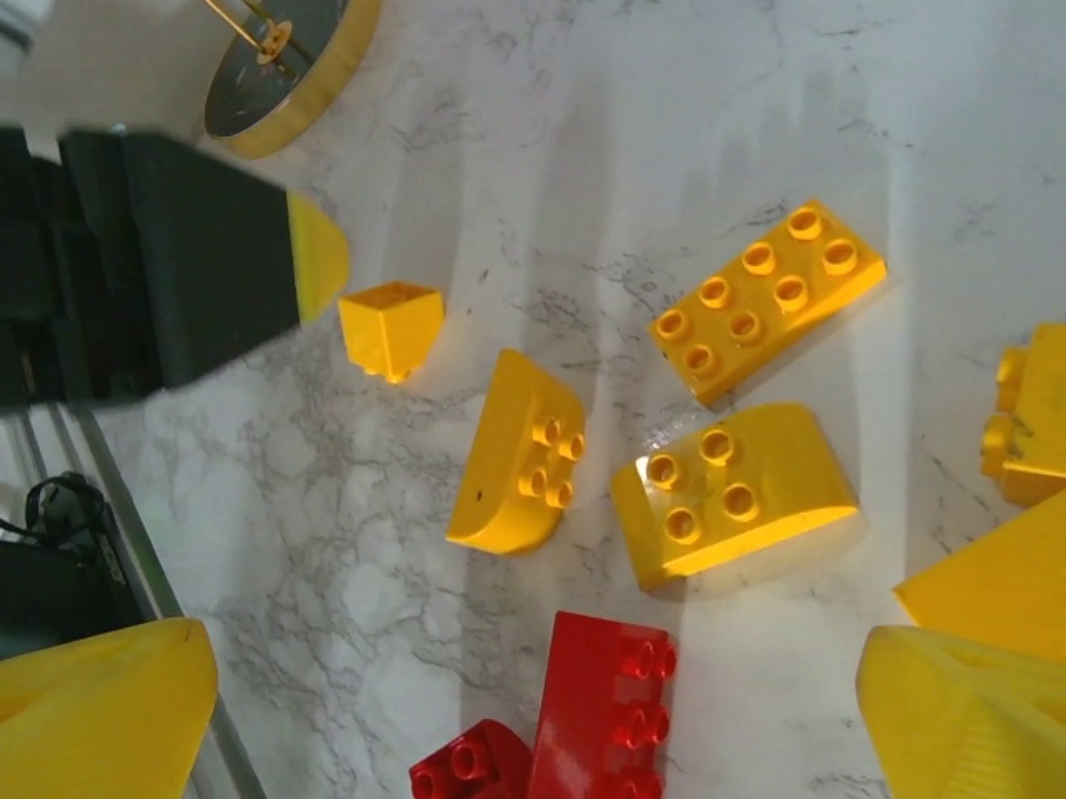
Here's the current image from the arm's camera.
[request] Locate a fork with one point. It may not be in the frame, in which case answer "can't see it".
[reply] can't see it
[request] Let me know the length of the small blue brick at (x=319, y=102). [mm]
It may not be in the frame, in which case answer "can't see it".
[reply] can't see it
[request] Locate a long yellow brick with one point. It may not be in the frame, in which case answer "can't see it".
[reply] (x=765, y=300)
